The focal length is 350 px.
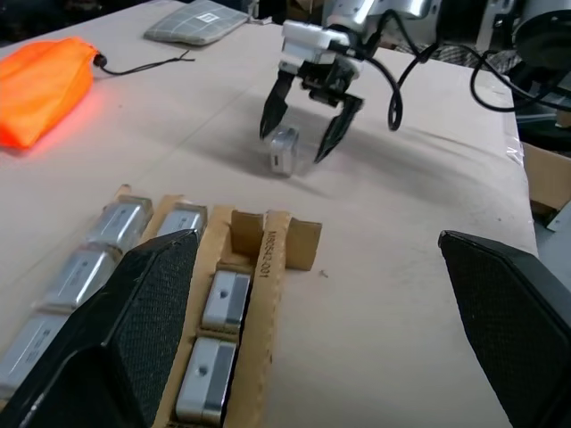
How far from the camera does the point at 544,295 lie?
0.06 meters

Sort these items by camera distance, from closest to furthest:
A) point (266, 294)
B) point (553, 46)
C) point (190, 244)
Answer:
point (190, 244), point (266, 294), point (553, 46)

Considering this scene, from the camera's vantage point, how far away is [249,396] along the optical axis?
0.18m

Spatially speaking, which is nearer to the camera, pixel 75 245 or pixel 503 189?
pixel 75 245

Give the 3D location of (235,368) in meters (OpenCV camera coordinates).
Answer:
(-0.027, 0.084, 0.192)

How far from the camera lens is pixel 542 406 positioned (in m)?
0.06

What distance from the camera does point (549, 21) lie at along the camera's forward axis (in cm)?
27.4

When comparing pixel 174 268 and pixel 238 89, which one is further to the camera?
pixel 238 89

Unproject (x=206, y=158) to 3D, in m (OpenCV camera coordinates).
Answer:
(-0.087, -0.064, 0.388)

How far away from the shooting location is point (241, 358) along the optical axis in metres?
0.20

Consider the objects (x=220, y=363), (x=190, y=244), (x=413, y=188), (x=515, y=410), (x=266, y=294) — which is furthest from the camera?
(x=413, y=188)

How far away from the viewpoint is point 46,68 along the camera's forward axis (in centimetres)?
40.7

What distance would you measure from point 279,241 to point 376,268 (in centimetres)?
9.3

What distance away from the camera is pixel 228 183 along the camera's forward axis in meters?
0.36

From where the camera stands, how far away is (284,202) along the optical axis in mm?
346

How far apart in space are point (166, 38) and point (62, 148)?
33.6 cm

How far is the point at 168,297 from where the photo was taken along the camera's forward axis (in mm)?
79

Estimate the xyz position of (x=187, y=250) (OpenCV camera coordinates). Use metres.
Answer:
(-0.026, 0.009, 0.093)

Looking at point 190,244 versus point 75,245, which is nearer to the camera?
point 190,244

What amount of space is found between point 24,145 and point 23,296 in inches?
7.88

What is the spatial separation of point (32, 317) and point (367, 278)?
0.23 meters

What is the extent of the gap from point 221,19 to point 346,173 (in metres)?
0.48

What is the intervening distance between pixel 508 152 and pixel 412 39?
221 millimetres
